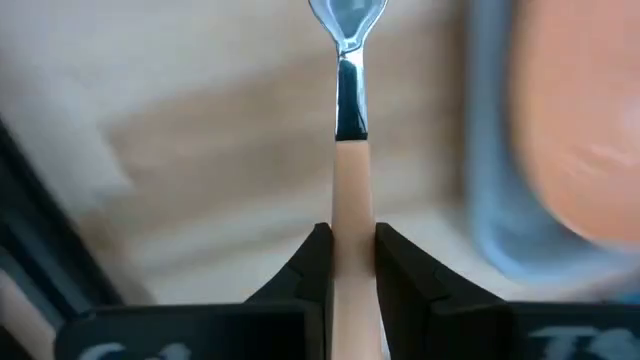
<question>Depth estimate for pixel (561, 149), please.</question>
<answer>17.1 cm</answer>
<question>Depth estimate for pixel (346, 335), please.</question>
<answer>9.2 cm</answer>
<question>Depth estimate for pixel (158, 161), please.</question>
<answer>14.8 cm</answer>
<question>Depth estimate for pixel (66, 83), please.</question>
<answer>12.9 cm</answer>
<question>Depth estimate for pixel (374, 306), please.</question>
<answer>9.3 cm</answer>
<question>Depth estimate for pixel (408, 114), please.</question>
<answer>15.9 cm</answer>
